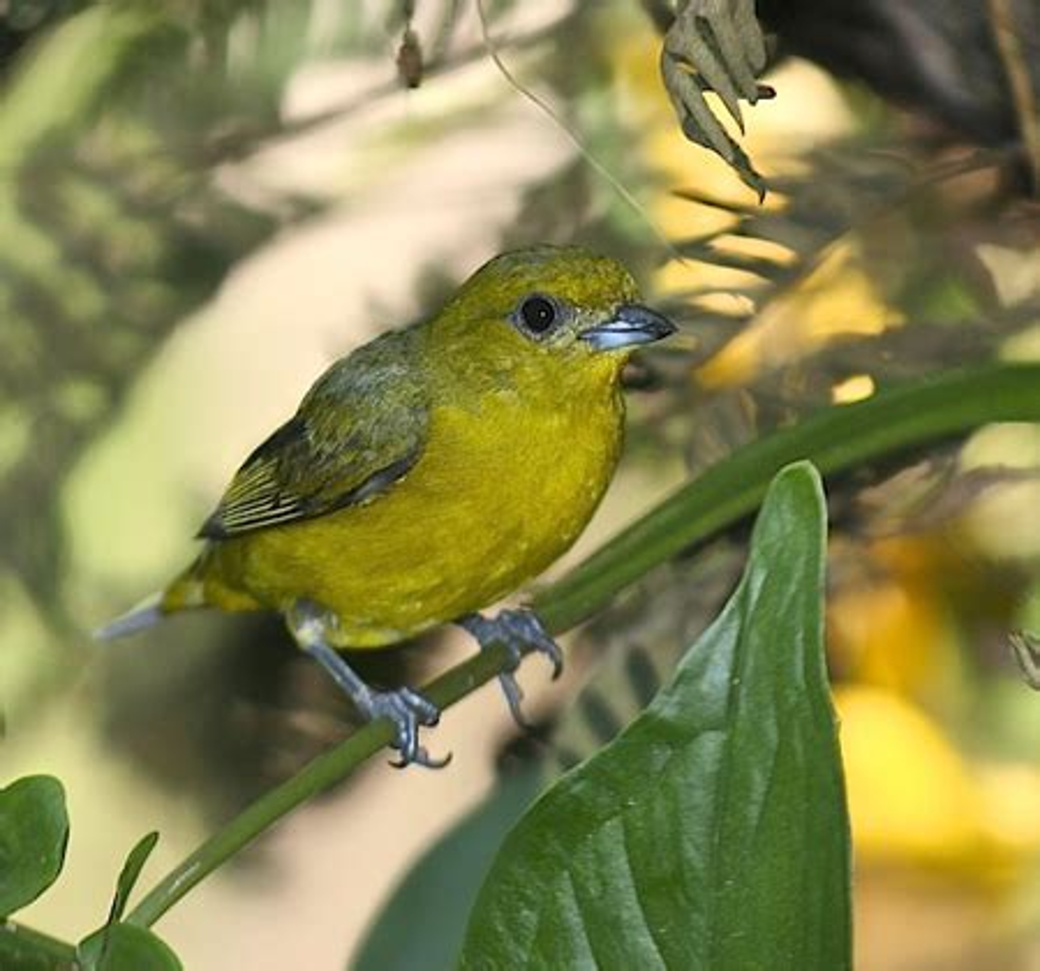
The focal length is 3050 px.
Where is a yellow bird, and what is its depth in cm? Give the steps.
Position in the image: (431, 477)
Endpoints: (98, 634), (634, 283)
Apparent size = sqrt((634 - 98)^2 + (634 - 283)^2) = 641 px
Physical size: about 9.4 cm
Distance from the camera = focal length * physical size / apparent size = 3050 * 9.4 / 641 = 44.7 cm
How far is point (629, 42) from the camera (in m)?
0.483
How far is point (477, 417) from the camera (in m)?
0.446
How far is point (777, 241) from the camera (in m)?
0.427
